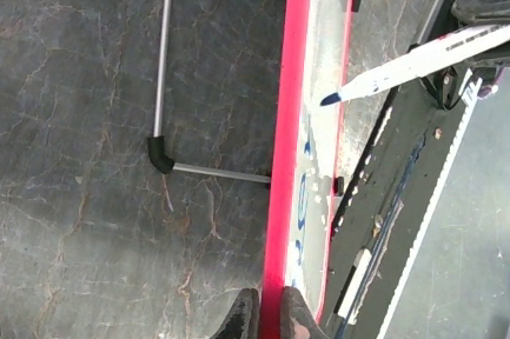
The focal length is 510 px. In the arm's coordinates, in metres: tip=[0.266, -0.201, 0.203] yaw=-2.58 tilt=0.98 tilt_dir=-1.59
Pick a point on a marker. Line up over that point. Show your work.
Marker: at (471, 40)
Spot straight below the gripper: (60, 240)
Offset right in the picture ≈ 0.073 m
Offset up in the picture ≈ 0.080 m
Picture right, in the arm's axes = (cos(yaw), sin(yaw)) = (cos(-2.58), sin(-2.58)) = (-0.846, -0.533)
Picture up, in the arm's axes = (-sin(yaw), cos(yaw)) = (0.533, -0.846)
Move = offset right * picture right + offset up * picture up = 0.073 * (-0.846, -0.533) + 0.080 * (0.533, -0.846) = (-0.019, -0.107) m
Goal = tip + move = (0.266, -0.201) + (-0.019, -0.107) = (0.247, -0.308) m
Length of the move = sqrt((-0.019)^2 + (-0.107)^2) = 0.109 m
Lined up before the move (within 0.02 m)? 0.109 >= 0.02, so no
